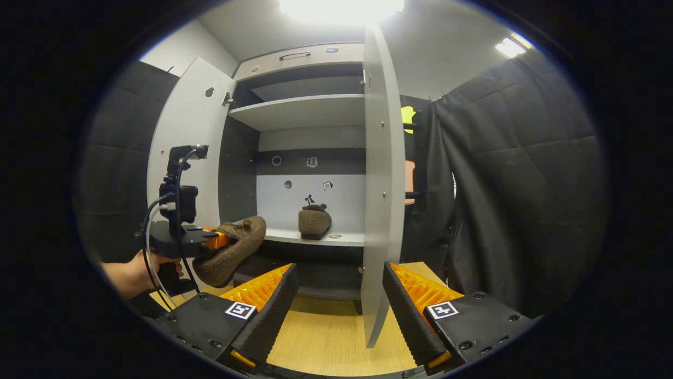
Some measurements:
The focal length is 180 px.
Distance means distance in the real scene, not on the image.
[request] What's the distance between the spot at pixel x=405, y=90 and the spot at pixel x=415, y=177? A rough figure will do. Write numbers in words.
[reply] eighty-eight centimetres
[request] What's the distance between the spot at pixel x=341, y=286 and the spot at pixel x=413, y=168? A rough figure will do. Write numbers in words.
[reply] ninety centimetres
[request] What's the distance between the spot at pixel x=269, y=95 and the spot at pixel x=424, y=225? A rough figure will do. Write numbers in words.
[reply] one hundred twenty centimetres
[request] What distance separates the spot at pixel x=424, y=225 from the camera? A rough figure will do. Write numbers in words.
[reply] one hundred two centimetres
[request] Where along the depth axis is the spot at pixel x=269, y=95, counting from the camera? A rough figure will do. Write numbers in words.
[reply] sixty-three centimetres
